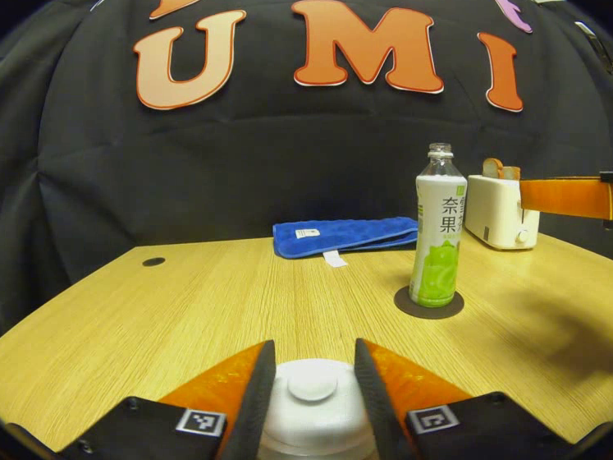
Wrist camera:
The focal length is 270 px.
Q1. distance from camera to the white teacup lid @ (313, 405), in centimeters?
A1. 10.3 cm

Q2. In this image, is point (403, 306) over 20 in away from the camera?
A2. nope

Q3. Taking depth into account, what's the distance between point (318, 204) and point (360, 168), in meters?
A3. 0.139 m

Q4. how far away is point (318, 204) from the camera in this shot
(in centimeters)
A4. 62.9 cm

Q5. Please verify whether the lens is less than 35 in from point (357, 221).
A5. yep

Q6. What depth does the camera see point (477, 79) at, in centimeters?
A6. 46.2 cm

